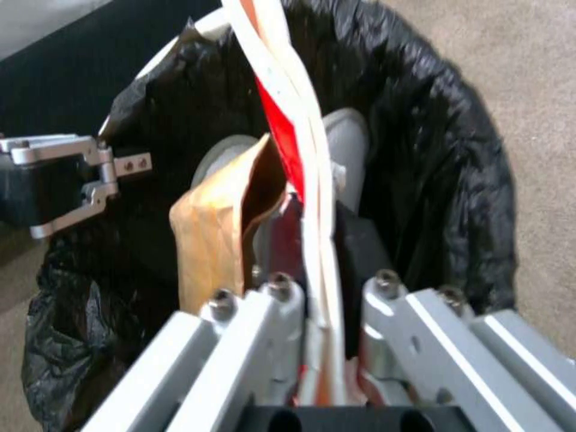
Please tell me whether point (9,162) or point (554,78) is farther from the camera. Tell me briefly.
Between point (9,162) and point (554,78), the one lying at greater depth is point (554,78).
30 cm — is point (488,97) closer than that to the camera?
No
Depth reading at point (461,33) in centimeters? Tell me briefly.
From the lens, point (461,33) is about 72 cm away.
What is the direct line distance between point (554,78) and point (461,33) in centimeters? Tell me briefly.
Point (461,33) lies at a distance from point (554,78) of about 21 cm.
